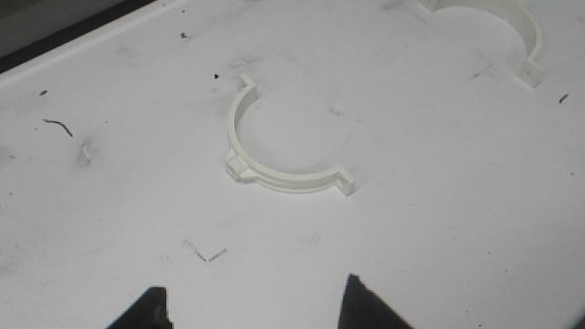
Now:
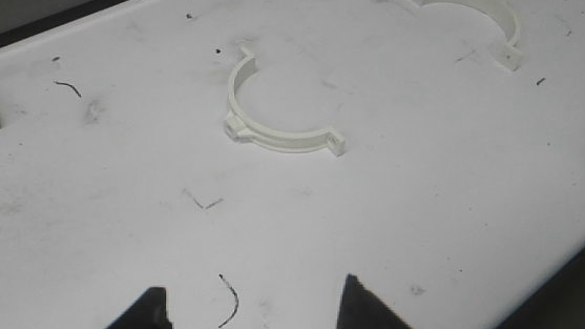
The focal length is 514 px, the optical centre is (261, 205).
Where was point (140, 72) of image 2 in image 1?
[133, 103]
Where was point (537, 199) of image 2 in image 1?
[560, 238]
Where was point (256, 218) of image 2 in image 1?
[262, 270]
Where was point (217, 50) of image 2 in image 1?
[216, 76]
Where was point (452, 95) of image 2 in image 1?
[467, 118]
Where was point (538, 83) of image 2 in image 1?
[561, 100]
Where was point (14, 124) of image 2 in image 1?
[2, 171]
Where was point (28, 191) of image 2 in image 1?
[21, 249]
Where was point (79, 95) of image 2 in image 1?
[70, 134]
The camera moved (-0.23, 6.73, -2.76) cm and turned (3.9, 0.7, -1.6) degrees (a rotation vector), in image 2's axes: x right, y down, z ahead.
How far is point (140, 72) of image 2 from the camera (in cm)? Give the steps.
In image 1: (133, 103)
Lens distortion: small
With the camera's turn undone = (133, 103) rotated by (-3.9, -0.7, 1.6) degrees = (130, 135)
Parallax in y = 135 - 72 = 63 px
Pixels from centre = 135 - 205 = -70 px
Depth = (focal length × move down - pixels from centre × move ahead) / parallax = (514 × 6.73 - (-70) × (-2.76)) / 63 = (3459.22 - 193.2) / 63 = 3266.02 / 63 = 51.8 cm
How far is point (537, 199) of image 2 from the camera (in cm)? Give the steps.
In image 1: (560, 238)
Lens distortion: small
With the camera's turn undone = (560, 238) rotated by (-3.9, -0.7, 1.6) degrees = (552, 281)
Parallax in y = 281 - 199 = 82 px
Pixels from centre = 281 - 205 = 76 px
Depth = (focal length × move down - pixels from centre × move ahead) / parallax = (514 × 6.73 - 76 × (-2.76)) / 82 = (3459.22 - (-209.76)) / 82 = 3668.98 / 82 = 44.7 cm
